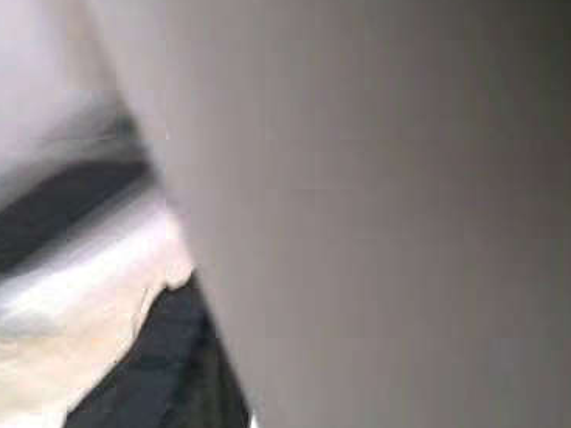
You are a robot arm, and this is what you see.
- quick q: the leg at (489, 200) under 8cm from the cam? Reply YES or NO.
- YES.
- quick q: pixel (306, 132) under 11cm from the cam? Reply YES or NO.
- YES.
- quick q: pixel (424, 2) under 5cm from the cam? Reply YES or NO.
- YES.
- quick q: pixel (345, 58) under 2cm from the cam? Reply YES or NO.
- NO.
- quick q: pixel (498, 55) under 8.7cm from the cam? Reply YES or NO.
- YES.
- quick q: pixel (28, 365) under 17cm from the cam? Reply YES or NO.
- NO.
